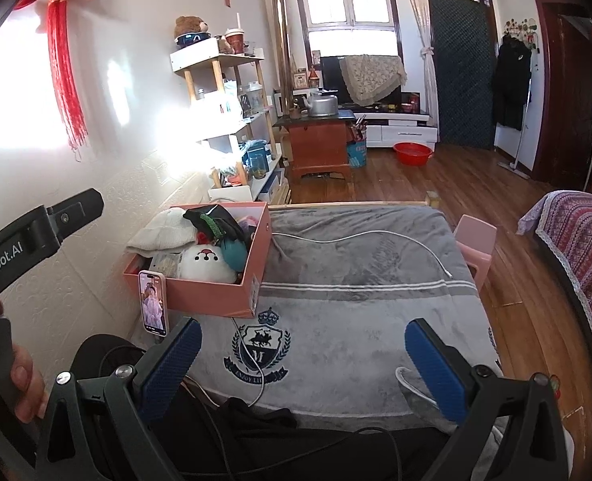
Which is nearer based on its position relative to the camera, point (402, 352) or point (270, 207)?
point (402, 352)

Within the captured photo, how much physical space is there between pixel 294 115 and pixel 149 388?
177.2 centimetres

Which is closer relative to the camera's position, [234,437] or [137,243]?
[234,437]

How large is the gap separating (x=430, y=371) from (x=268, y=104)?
1.383 m

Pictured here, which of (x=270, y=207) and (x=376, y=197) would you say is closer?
(x=270, y=207)

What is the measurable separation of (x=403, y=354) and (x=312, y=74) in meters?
2.593

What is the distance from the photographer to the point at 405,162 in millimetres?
1942

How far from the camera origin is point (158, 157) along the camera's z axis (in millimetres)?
672

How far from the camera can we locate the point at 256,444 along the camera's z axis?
0.941 ft

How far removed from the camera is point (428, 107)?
6.753 feet

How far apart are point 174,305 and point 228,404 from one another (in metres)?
0.285

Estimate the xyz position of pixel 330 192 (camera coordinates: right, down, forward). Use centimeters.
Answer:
(24.3, -33.5, 169.7)

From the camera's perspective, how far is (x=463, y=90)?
6.044 feet

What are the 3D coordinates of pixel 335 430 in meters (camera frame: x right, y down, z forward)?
(0.060, 0.292, 0.293)

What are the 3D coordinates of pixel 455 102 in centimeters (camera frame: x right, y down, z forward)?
(173.1, -151.2, 194.7)

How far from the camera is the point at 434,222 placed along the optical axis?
651 millimetres

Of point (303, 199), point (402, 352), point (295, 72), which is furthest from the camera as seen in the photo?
point (295, 72)

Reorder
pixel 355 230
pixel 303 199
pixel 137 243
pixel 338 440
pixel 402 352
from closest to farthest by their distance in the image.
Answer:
1. pixel 338 440
2. pixel 402 352
3. pixel 137 243
4. pixel 355 230
5. pixel 303 199

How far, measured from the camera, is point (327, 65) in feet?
6.457

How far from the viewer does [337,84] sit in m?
2.069

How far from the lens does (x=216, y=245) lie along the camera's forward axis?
55.3cm

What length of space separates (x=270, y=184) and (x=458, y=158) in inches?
79.12

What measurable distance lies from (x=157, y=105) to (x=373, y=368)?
3.050 ft
